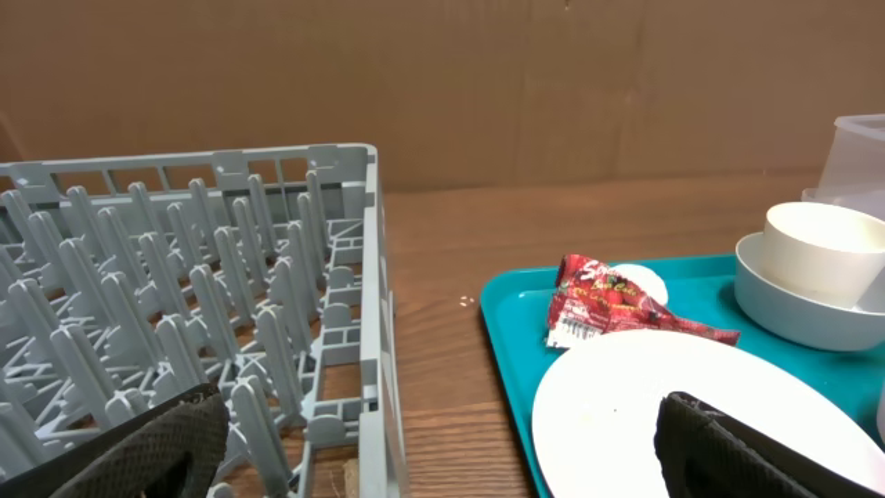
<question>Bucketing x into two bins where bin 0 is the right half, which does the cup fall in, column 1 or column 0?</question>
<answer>column 0</answer>
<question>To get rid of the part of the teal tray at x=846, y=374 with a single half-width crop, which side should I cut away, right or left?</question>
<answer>right</answer>
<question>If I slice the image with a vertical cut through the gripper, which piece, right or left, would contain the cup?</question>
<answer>right</answer>
